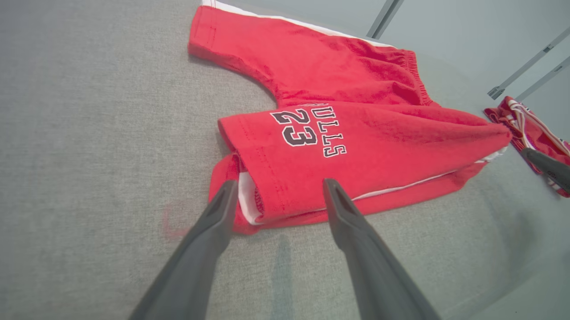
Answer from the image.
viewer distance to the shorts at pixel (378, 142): 7.9 inches
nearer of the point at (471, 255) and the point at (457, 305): the point at (457, 305)
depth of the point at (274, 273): 5.4 inches
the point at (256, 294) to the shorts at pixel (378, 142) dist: 6.3 inches
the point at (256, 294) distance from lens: 5.0 inches
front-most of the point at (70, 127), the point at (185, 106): the point at (70, 127)
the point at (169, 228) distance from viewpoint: 4.9 inches
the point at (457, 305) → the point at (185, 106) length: 11.2 inches
